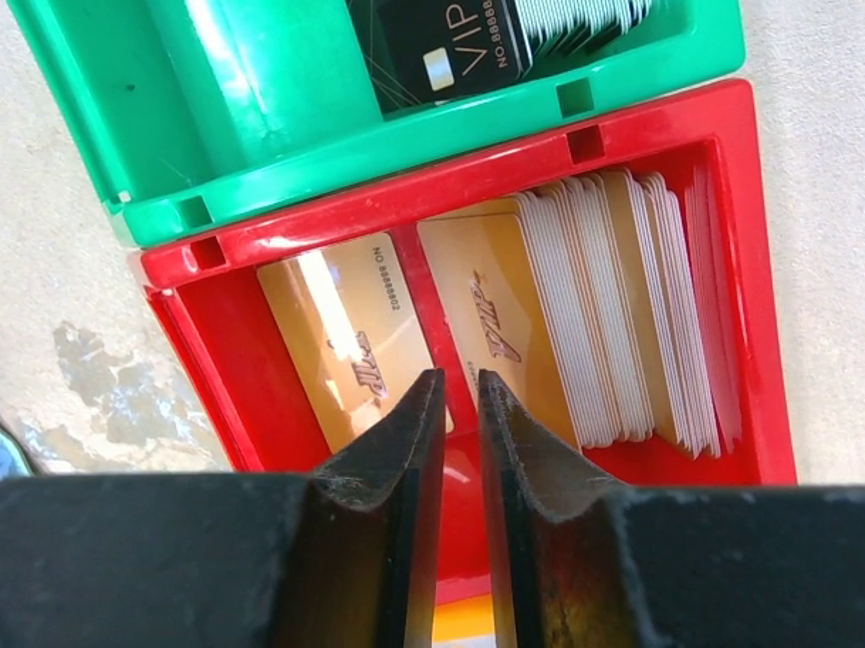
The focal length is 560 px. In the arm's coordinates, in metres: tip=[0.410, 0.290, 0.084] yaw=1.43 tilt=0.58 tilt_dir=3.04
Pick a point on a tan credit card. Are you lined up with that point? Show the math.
Tan credit card: pixel (338, 299)
Spot straight below the gripper: (466, 319)
Error right in the image ≈ -0.049 m
Error up in the image ≈ 0.005 m
Image right, in the arm's axes = (cos(yaw), sin(yaw)) = (cos(1.43), sin(1.43)) = (0.140, 0.990)
Image up, in the arm's axes = (-sin(yaw), cos(yaw)) = (-0.990, 0.140)
Move = error right × image right + error up × image up = -0.049 × (0.140, 0.990) + 0.005 × (-0.990, 0.140) = (-0.012, -0.048) m
New position = tip + move = (0.410, 0.290) + (-0.012, -0.048) = (0.398, 0.242) m
Length of the move = √((-0.012)² + (-0.048)²) = 0.049 m
Lined up (within 0.02 m)? 0.049 ≥ 0.02, so no
